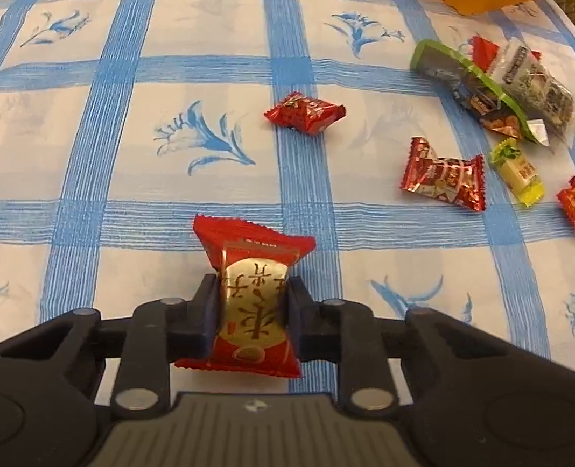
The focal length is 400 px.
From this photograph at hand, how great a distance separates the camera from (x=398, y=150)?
0.24m

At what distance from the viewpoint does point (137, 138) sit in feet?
0.71

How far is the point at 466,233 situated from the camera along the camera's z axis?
0.713ft

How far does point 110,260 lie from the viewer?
0.18 meters

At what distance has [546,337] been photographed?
195mm

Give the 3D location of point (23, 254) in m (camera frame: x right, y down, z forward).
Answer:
(-0.136, 0.015, 0.176)

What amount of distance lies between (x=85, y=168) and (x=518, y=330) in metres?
0.26

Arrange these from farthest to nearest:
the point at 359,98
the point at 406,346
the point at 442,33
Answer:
the point at 442,33, the point at 359,98, the point at 406,346

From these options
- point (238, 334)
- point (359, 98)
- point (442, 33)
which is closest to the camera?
point (238, 334)

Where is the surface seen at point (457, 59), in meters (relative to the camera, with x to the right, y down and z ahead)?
(0.117, -0.112, 0.234)

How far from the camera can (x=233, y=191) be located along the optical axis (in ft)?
0.69

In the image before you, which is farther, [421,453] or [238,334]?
[238,334]

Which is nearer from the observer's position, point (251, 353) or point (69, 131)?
point (251, 353)

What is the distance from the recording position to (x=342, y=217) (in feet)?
0.69

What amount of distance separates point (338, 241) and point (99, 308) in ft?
0.40

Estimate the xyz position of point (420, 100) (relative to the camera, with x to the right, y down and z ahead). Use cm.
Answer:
(9.5, -9.1, 26.0)

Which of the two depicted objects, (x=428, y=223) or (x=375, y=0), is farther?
(x=375, y=0)

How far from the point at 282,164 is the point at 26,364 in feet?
0.58

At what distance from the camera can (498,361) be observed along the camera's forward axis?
0.230 ft

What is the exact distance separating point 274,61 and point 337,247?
139mm

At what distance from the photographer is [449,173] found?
0.702ft

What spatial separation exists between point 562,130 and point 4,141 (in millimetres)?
388

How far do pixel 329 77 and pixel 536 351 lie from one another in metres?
0.22
